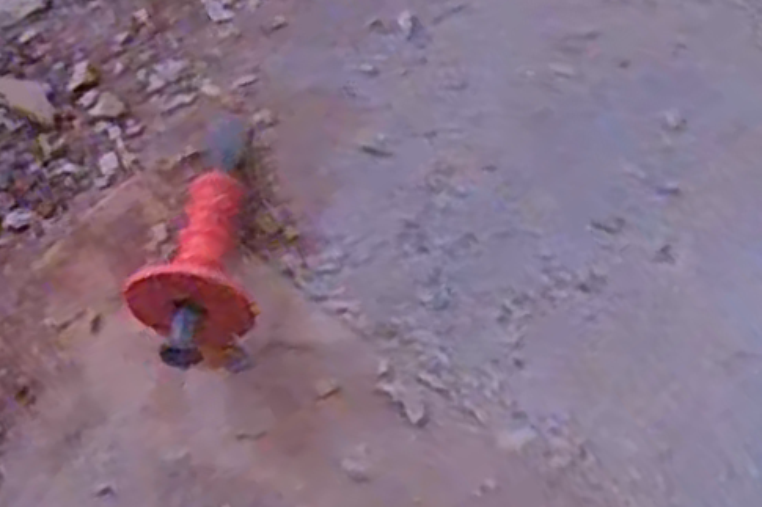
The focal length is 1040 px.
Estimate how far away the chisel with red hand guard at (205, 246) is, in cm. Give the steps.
Endpoints: (221, 121), (227, 364)
Real span ~ 15.6 cm
Span in the image = sqrt((227 - 221)**2 + (364 - 121)**2) = 243 px
Depth = focal length * real span / span in the image = 1040 * 15.6 / 243 = 66.8 cm
